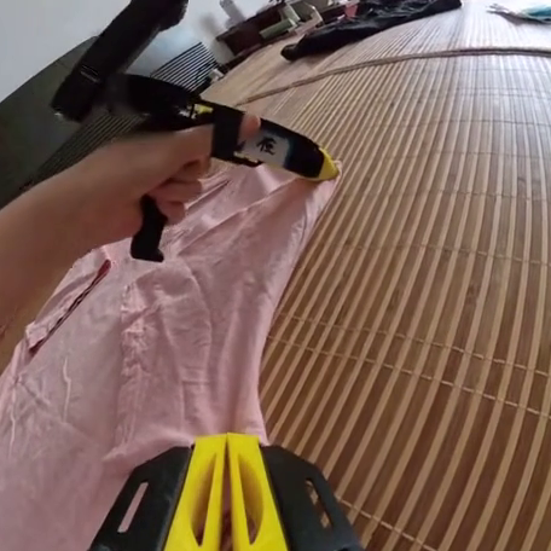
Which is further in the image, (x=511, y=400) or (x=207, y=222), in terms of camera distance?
(x=207, y=222)

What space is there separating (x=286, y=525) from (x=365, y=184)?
0.33 meters

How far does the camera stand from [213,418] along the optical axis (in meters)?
0.23

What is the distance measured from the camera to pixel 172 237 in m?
0.48

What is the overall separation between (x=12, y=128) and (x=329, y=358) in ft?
6.13

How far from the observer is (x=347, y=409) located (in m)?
0.19

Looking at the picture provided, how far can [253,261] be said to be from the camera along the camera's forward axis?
1.079 feet

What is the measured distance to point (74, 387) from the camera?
0.36 m

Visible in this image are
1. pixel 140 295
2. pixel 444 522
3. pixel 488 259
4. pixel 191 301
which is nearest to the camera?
pixel 444 522

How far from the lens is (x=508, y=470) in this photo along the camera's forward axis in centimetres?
12.8

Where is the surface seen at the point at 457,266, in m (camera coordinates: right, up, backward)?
(0.126, 0.014, -0.228)

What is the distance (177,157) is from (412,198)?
19.5 centimetres

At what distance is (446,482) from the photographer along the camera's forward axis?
0.14 metres

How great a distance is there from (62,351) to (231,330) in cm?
34.4

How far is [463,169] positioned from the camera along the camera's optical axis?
297mm

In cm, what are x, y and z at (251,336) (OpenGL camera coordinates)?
(-1.8, -4.6, -26.1)

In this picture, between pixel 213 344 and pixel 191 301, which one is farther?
pixel 191 301

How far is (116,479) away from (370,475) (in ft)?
0.71

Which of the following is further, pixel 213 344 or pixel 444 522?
pixel 213 344

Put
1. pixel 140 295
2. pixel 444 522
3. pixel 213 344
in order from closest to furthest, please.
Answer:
pixel 444 522 → pixel 213 344 → pixel 140 295

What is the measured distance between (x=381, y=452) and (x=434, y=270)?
0.436 ft

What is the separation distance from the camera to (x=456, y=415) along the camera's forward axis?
0.524ft

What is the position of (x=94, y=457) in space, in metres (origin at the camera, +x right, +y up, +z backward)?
(-0.175, -0.165, -0.261)
